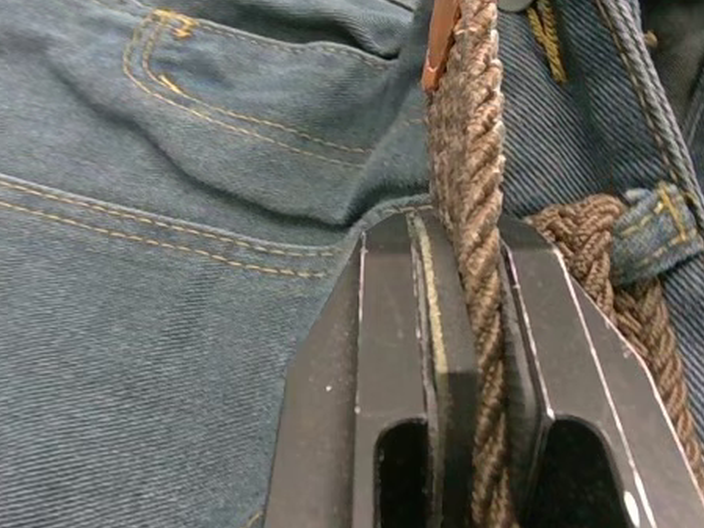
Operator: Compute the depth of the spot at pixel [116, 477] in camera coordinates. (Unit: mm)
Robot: approx. 131 mm
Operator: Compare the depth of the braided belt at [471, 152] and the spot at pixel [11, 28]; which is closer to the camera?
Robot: the braided belt at [471, 152]
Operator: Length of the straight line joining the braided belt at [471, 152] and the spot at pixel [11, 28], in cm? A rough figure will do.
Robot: approx. 19 cm
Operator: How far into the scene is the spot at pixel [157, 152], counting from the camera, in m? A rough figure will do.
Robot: approx. 0.18 m
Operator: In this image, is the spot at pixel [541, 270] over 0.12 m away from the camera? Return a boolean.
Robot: false
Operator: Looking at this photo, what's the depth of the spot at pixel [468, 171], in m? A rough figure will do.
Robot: approx. 0.07 m
